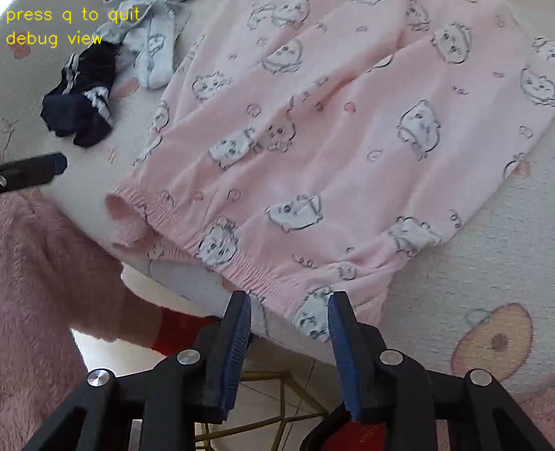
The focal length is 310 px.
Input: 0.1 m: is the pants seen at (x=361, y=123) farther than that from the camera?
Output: yes
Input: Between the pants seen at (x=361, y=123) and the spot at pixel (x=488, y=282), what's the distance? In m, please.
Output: around 0.156 m
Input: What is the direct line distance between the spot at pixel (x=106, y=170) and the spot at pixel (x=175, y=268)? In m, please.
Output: around 0.176 m
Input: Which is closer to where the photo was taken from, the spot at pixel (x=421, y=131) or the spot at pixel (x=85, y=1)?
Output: the spot at pixel (x=421, y=131)
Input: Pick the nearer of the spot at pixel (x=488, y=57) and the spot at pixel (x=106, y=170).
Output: the spot at pixel (x=488, y=57)
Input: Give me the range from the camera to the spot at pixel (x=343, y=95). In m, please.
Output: around 0.243 m
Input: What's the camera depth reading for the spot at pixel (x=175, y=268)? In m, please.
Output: around 0.261 m
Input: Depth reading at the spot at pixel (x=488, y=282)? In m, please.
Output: around 0.169 m
